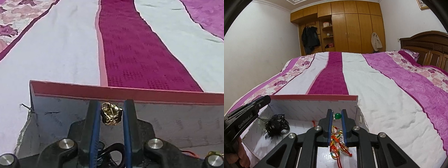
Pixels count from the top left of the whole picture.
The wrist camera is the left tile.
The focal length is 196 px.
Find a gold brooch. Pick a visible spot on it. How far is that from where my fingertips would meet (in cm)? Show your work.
Where the fingertips would meet: pixel (109, 109), depth: about 13.1 cm
Gold brooch: pixel (112, 114), depth: about 12.2 cm
Forward = object depth - fingertip depth = 12.2 - 13.1 = -0.9 cm
Right of the fingertips: about 0.2 cm
Down from the fingertips: about 0.1 cm
Total distance = sqrt(forward^2 + right^2 + down^2) = sqrt((-0.9)^2 + 0.2^2 + 0.1^2) = 0.9 cm
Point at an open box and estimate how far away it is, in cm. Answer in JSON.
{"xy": [209, 123], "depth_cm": 19.0}
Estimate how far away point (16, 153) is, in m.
0.12
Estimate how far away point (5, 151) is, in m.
0.17
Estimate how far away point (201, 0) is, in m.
1.09
